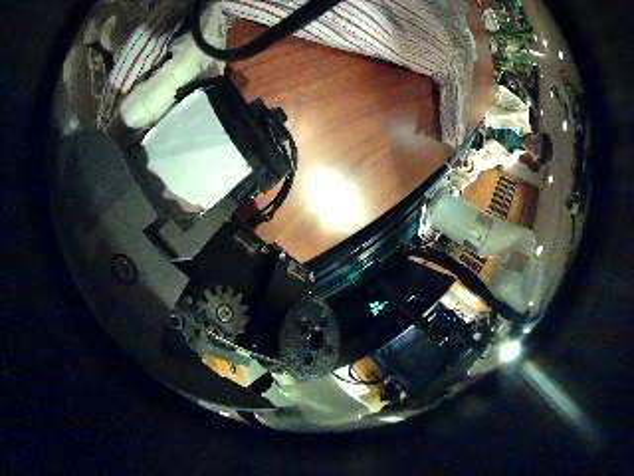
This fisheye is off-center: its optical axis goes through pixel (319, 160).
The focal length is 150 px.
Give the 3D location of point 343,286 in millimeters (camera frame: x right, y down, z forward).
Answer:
(55, 283, 270)

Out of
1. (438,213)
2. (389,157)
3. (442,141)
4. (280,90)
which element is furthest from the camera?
(438,213)

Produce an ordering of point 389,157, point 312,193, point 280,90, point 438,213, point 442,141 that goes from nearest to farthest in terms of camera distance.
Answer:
1. point 280,90
2. point 312,193
3. point 389,157
4. point 442,141
5. point 438,213

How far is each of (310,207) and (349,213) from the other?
3.8 centimetres

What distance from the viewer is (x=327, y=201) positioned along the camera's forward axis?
0.106m

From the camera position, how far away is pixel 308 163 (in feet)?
0.294

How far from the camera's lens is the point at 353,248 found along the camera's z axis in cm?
23.7

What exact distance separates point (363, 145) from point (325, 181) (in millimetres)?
37

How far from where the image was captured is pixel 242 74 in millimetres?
61

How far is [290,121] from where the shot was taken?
7.7 centimetres

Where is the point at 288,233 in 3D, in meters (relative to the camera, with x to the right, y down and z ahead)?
(-0.022, 0.051, 0.099)

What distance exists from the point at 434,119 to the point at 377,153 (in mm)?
97

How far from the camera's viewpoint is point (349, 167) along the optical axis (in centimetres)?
10.4

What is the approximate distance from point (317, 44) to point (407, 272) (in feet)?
1.633

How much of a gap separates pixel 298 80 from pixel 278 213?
8.0cm

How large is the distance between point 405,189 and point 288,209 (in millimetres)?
124

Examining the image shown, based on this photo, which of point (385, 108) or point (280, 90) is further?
point (385, 108)

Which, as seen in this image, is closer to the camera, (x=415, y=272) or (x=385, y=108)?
(x=385, y=108)

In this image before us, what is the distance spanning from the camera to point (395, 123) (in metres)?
0.112

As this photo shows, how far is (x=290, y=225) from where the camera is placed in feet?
0.320

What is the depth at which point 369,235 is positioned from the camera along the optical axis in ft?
0.822

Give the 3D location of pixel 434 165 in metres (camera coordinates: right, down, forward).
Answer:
(0.151, 0.007, 0.165)
